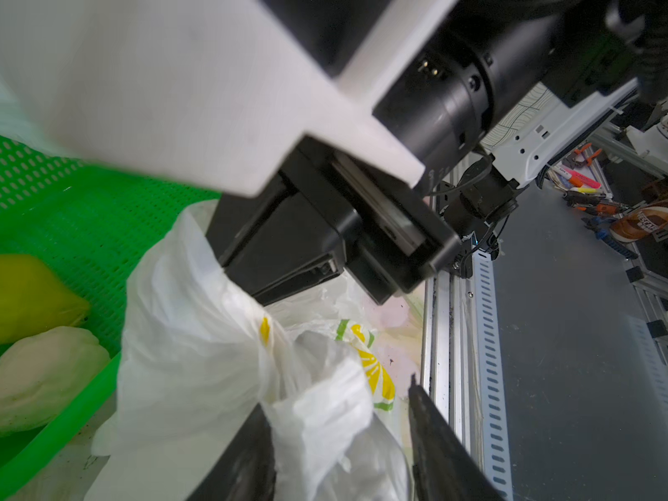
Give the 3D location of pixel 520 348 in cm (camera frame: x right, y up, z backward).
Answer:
(30.2, -14.8, -44.5)

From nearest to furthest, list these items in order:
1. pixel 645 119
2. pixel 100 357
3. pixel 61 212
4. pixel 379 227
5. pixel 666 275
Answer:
pixel 379 227 < pixel 100 357 < pixel 61 212 < pixel 666 275 < pixel 645 119

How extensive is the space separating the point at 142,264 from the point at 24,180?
335 millimetres

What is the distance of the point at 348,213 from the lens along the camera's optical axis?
9.0 centimetres

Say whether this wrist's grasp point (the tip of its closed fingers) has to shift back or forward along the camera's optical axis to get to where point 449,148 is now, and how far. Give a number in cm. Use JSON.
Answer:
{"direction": "forward", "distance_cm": 1.8}

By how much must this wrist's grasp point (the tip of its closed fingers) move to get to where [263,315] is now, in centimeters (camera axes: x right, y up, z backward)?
(-2.8, 2.7, -0.3)

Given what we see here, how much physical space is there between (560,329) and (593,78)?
508 millimetres

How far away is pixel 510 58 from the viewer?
110 mm

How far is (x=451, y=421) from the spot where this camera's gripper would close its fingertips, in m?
0.345

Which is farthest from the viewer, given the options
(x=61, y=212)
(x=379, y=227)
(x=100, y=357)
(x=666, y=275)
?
(x=666, y=275)

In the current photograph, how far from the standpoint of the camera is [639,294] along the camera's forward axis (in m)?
0.604

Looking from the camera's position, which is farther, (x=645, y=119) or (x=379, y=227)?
(x=645, y=119)

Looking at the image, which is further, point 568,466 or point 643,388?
point 643,388

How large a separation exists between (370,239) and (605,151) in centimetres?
129.5

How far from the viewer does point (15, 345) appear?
233 mm

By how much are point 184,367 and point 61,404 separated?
0.208 m

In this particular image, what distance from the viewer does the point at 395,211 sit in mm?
94

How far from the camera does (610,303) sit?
0.562m

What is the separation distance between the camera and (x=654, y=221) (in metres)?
0.614

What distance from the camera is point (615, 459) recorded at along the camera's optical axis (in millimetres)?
404

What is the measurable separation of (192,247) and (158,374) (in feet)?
0.162

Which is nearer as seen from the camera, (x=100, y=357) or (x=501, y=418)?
(x=100, y=357)

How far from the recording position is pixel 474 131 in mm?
119

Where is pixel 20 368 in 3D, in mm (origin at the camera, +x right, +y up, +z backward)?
(-231, -81, -219)

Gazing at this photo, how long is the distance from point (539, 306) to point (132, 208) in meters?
0.660

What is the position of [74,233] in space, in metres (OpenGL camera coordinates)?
(-0.295, 0.019, -0.332)

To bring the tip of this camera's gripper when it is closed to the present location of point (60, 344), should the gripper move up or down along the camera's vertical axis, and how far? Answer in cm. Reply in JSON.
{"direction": "down", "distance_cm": 2.2}
